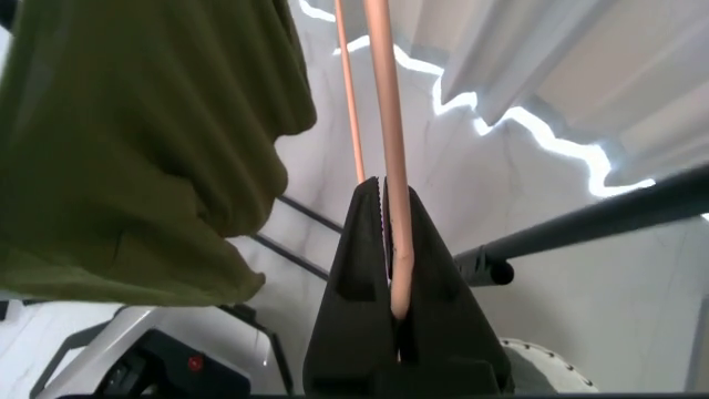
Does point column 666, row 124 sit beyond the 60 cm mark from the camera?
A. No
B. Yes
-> B.
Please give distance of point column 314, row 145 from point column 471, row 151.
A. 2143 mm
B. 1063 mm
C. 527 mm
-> C.
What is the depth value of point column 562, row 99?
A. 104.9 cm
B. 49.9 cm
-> A.
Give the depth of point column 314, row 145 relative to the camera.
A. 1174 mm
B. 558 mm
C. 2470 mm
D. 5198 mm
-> A.
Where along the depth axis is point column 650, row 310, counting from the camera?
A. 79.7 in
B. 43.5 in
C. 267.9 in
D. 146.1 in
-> B.
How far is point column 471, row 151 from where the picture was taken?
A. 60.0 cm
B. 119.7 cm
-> B.
